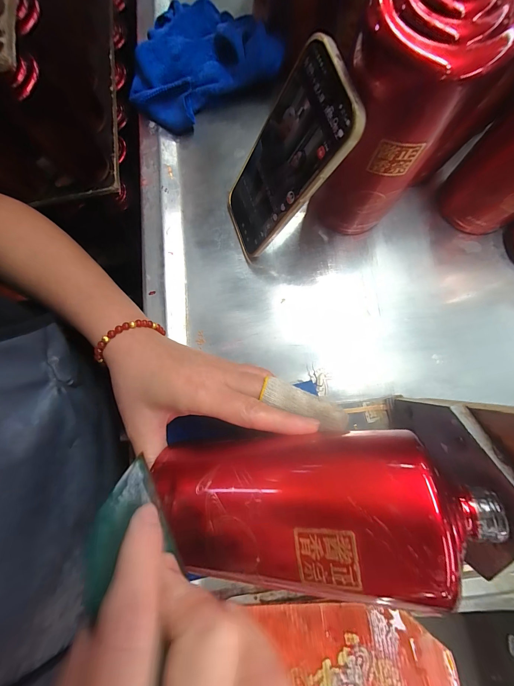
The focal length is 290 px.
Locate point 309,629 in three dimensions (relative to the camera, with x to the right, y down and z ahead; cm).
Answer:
(4.2, 22.8, 24.7)

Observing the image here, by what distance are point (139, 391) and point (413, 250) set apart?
0.29m

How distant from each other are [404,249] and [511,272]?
0.10m

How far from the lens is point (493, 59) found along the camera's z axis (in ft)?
0.44

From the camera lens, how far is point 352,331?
0.29 metres

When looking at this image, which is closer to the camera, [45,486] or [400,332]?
[45,486]

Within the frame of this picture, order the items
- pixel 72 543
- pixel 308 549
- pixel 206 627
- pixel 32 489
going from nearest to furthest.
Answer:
pixel 206 627, pixel 308 549, pixel 32 489, pixel 72 543

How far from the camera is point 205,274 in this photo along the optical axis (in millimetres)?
298

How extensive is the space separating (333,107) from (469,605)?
1.287 feet

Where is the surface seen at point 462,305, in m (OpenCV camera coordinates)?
(0.204, -0.039, 0.285)

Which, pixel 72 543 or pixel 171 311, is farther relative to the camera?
pixel 171 311

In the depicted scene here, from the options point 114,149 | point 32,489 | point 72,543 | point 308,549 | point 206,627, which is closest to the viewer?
point 206,627

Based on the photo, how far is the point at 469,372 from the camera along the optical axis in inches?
10.81

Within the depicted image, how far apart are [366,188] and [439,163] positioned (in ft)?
0.37

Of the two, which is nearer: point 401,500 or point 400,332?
point 401,500

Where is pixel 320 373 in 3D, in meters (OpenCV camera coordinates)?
(0.063, 0.029, 0.287)

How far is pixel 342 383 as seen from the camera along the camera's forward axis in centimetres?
28.8

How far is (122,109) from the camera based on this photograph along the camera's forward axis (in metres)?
0.53

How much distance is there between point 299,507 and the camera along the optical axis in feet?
0.56

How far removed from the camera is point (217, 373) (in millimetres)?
210

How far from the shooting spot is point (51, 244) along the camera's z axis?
26.2cm

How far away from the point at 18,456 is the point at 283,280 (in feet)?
0.82

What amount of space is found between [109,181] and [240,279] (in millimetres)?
368
